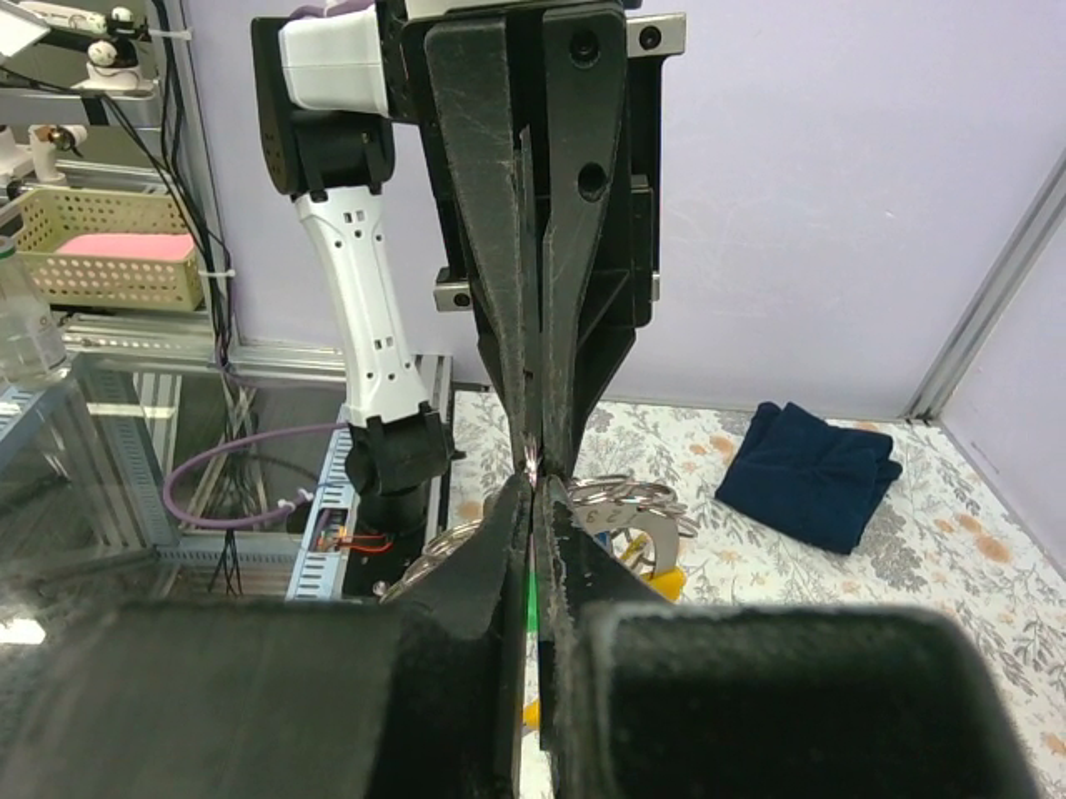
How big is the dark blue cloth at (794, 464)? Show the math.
Actual size ≈ 17.0 cm
Opposite edges: (745, 441), (878, 505)
Size in pixels = sqrt((878 - 745)^2 + (505 - 441)^2) = 148 px
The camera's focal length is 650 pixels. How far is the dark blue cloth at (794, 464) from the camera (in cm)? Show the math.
Depth = focal length * actual size / size in pixels = 650 * 17.0 / 148 = 74.7 cm
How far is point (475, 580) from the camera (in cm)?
8.6
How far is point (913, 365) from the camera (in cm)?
96.4
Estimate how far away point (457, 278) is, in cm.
23.1
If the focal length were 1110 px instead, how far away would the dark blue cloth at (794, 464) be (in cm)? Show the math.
Depth = focal length * actual size / size in pixels = 1110 * 17.0 / 148 = 127.5 cm
